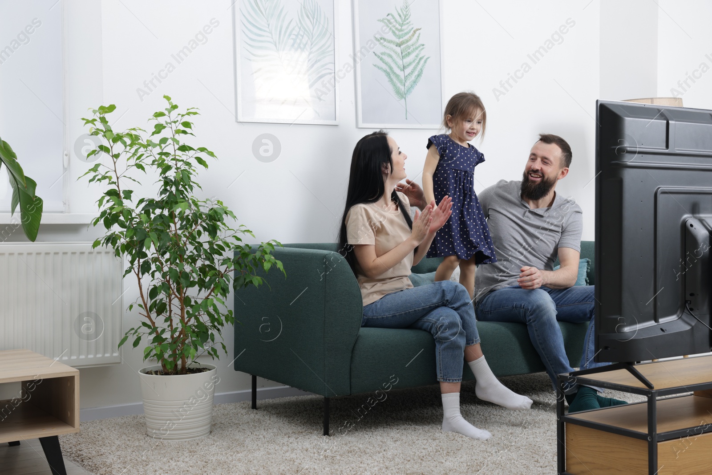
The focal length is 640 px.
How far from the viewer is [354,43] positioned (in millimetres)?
3096

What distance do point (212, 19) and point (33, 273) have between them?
1295 mm

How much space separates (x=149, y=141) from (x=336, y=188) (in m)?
1.05

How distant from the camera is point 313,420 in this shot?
8.18 feet

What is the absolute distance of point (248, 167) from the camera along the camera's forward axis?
285 cm

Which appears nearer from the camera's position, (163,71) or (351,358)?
(351,358)

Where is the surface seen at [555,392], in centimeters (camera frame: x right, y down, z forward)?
(89, 70, 288)

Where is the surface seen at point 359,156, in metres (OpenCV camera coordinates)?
(0.01, -0.32, 2.49)

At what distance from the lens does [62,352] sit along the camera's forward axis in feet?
7.91

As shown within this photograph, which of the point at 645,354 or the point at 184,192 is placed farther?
the point at 184,192

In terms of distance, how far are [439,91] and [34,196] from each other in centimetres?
203

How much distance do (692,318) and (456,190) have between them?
66.5 inches

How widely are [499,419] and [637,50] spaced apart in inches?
108

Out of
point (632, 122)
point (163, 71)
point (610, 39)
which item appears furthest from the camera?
point (610, 39)

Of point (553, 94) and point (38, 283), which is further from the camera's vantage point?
point (553, 94)

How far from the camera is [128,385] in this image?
8.65 feet

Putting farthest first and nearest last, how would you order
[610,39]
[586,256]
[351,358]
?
[610,39] → [586,256] → [351,358]

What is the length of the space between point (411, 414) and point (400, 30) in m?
1.87

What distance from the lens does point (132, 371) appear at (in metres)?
2.64

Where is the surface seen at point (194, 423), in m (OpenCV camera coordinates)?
(-0.57, 0.66, 2.27)

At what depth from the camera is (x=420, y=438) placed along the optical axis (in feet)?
7.19

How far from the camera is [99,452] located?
2.08m

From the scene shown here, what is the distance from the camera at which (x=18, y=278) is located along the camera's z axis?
7.69ft
